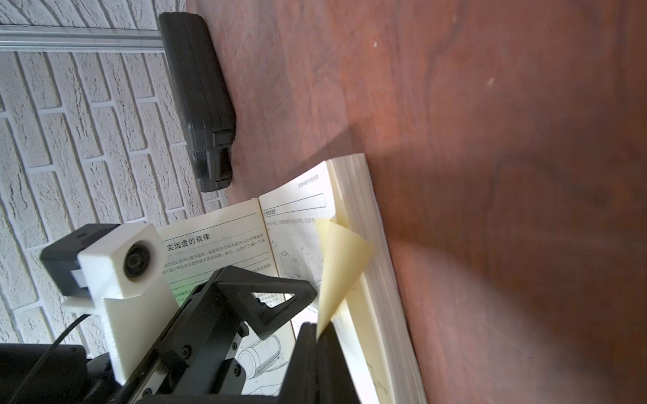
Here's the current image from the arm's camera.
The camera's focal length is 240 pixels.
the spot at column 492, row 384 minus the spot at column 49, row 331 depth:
-45.8 cm
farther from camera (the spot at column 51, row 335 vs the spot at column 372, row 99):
the spot at column 51, row 335
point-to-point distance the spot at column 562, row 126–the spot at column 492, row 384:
8.3 cm
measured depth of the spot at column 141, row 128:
61.2 cm
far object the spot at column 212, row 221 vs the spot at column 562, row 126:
the spot at column 212, row 221
